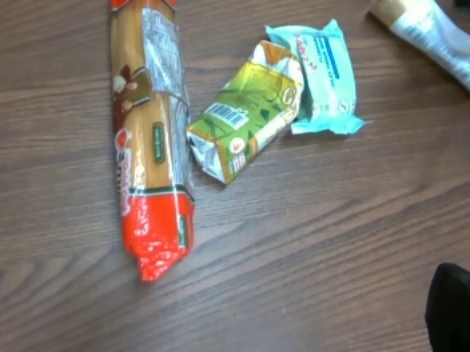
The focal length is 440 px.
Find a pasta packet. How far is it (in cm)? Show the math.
Pixel: (147, 75)
Endpoints: (114, 110), (187, 105)
Size in the image = √((187 - 114)² + (110 - 105)²) = 73 px
True size ≈ 6.4 cm
Depth = focal length × true size / size in the image = 440 × 6.4 / 73 = 38.6 cm
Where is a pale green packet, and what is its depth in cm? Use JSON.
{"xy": [329, 100], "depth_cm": 38.9}
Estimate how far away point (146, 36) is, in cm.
36.6
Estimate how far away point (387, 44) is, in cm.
45.7
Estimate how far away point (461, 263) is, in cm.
39.6
